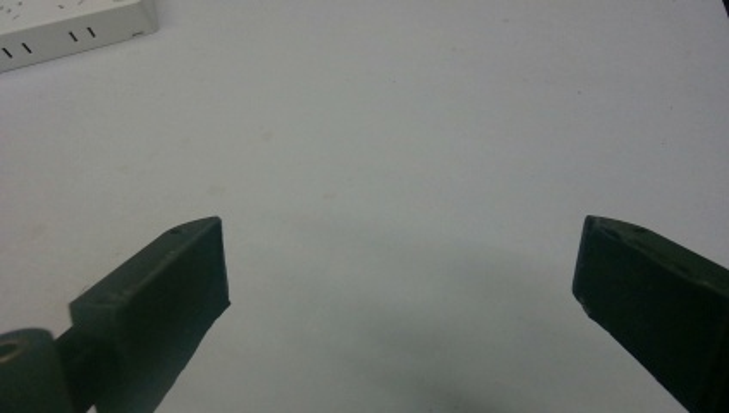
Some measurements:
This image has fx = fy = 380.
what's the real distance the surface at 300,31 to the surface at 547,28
18.1 cm.
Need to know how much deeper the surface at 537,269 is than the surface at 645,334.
7.8 cm.
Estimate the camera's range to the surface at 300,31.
28.9 cm.
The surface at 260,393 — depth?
13.0 cm.
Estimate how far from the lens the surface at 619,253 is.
7.7 cm.
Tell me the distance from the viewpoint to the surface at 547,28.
26.1 cm.
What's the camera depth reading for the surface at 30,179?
20.5 cm.
